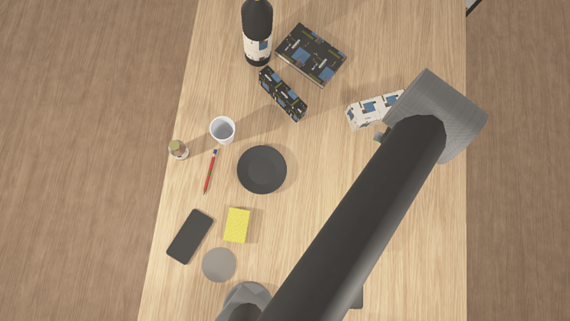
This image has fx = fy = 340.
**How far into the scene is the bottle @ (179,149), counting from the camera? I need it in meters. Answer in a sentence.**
Relative to the camera, the bottle @ (179,149) sits at a depth of 0.986 m.

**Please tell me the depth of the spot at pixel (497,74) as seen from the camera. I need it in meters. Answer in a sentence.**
Seen from the camera, the spot at pixel (497,74) lies at a depth of 2.060 m.

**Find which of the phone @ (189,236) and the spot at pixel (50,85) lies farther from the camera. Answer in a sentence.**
Between the phone @ (189,236) and the spot at pixel (50,85), the object deeper in the scene is the spot at pixel (50,85).

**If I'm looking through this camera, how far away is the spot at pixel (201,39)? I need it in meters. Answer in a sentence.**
The z-distance from the camera to the spot at pixel (201,39) is 1.156 m.

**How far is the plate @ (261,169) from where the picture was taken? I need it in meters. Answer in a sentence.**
The plate @ (261,169) is at a depth of 1.072 m.

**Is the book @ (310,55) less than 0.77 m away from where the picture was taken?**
No

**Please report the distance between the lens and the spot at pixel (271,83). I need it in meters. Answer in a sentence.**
The range from the camera to the spot at pixel (271,83) is 1.045 m.

